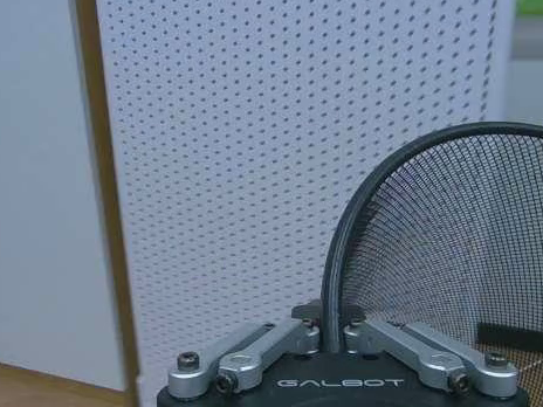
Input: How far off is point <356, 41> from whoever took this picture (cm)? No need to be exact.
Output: About 57 cm.
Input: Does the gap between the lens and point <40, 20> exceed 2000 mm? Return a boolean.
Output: False
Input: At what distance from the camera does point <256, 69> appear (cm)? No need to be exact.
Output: About 63 cm.
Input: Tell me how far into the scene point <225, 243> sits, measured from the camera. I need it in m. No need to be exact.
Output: About 0.73 m.
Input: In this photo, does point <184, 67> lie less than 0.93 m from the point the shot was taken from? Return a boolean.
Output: True
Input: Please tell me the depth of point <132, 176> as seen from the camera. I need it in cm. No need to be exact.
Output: About 76 cm.
